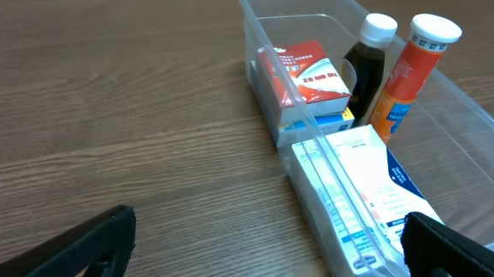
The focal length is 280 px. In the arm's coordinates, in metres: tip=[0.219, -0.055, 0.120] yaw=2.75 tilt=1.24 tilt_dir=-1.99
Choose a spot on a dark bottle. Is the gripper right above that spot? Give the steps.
Dark bottle: at (361, 71)
Spot straight below the gripper: below the picture
Error right in the picture ≈ 0.097 m
Error up in the picture ≈ 0.183 m
Picture right, in the arm's axes = (cos(yaw), sin(yaw)) = (cos(2.75), sin(2.75)) = (-0.924, 0.382)
Picture up, in the arm's axes = (-sin(yaw), cos(yaw)) = (-0.382, -0.924)
Move = error right × picture right + error up × picture up = 0.097 × (-0.924, 0.382) + 0.183 × (-0.382, -0.924) = (-0.160, -0.132) m
Target = tip + move = (0.219, -0.055) + (-0.160, -0.132) = (0.059, -0.187) m
Length of the move = √((-0.160)² + (-0.132)²) = 0.207 m
Lined up (within 0.02 m)? 0.207 ≥ 0.02, so no
